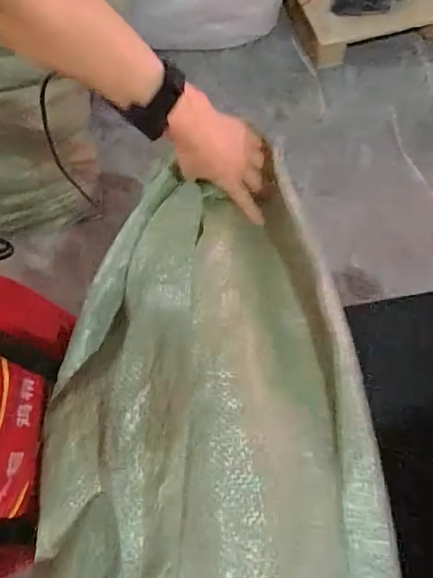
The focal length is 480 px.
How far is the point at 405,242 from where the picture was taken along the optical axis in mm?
1371

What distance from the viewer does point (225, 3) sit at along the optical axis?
1.390 metres

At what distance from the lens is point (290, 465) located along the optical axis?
40.9 centimetres

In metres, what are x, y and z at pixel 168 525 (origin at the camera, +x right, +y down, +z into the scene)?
(-0.035, 0.173, 0.384)

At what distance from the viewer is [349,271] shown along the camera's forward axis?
1.263m

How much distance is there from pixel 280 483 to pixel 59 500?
19.7cm

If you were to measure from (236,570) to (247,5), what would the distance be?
1523mm

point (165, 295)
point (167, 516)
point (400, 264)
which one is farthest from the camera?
point (400, 264)

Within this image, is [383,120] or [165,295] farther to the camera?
[383,120]

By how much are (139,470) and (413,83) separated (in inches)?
59.78

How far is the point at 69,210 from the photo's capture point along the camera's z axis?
1264 mm

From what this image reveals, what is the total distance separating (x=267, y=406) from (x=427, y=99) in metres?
1.414

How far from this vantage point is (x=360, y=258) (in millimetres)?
1377

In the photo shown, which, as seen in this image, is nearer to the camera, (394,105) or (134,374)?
(134,374)

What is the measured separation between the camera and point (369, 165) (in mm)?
1419

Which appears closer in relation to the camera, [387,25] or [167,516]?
[167,516]

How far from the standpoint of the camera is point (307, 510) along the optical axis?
404 millimetres

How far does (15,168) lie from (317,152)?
86.3 cm

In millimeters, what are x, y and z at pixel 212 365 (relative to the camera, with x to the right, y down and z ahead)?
(-3, 61, 407)

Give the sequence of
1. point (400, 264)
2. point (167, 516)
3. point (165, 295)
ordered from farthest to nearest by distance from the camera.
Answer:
1. point (400, 264)
2. point (165, 295)
3. point (167, 516)

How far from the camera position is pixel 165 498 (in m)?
0.390

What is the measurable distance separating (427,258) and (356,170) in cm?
33.2

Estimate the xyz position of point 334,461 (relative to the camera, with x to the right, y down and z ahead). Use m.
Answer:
(0.101, 0.143, 0.429)
